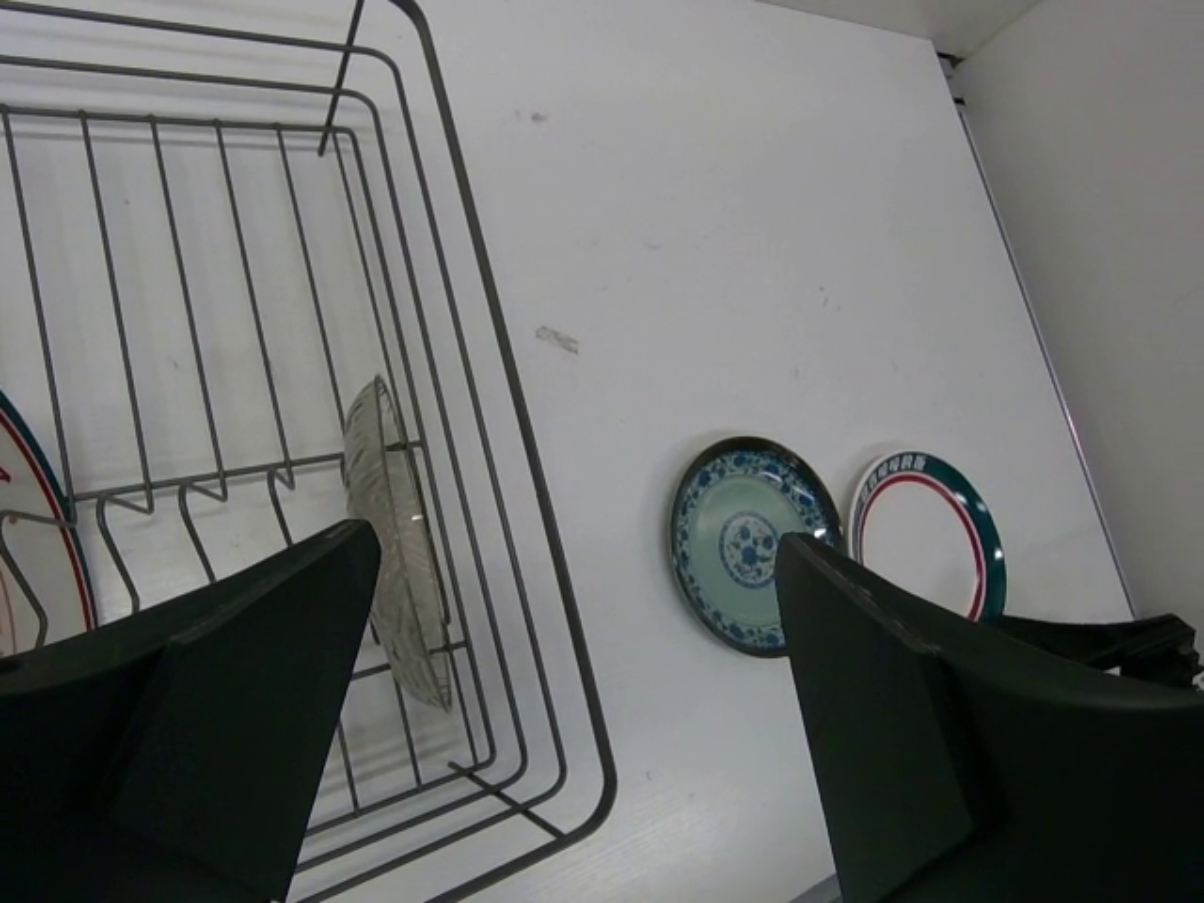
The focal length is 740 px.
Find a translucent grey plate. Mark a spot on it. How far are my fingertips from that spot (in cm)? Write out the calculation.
Where the fingertips would meet: at (571, 541), depth ≈ 14.9 cm
Translucent grey plate: at (382, 484), depth ≈ 27.8 cm
Ahead = object depth − fingertip depth = 27.8 − 14.9 = 12.9 cm
Right of the fingertips ≈ -7.6 cm
Down from the fingertips ≈ -0.7 cm
Straight-line distance = √(ahead² + right² + down²) = √(12.9² + (-7.6)² + (-0.7)²) = 15.0 cm
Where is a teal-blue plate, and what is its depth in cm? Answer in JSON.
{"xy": [745, 493], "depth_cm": 52.1}
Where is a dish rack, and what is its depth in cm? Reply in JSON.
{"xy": [239, 224], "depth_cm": 40.3}
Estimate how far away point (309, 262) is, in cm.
41.7
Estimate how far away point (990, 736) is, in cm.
6.7
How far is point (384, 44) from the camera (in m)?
0.477
